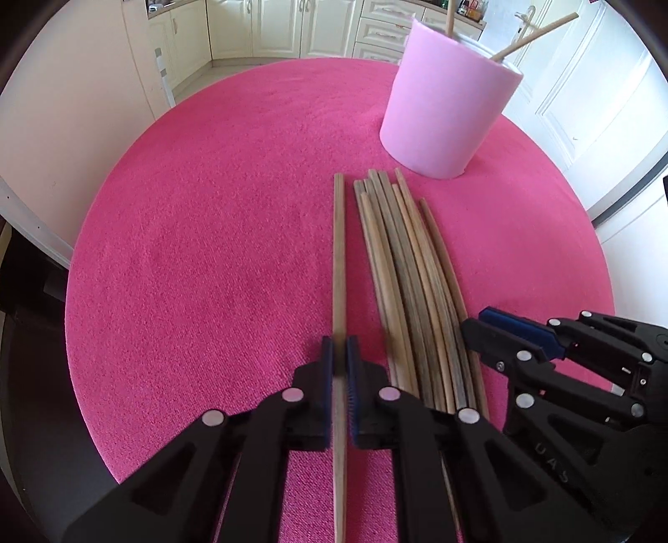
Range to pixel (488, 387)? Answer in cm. That's 12.3 cm.
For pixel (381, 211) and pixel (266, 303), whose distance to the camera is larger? Pixel (381, 211) is more distant.
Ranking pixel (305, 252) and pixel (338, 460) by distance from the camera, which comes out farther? I think pixel (305, 252).
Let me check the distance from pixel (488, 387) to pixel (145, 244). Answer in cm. Around 22.7 cm.
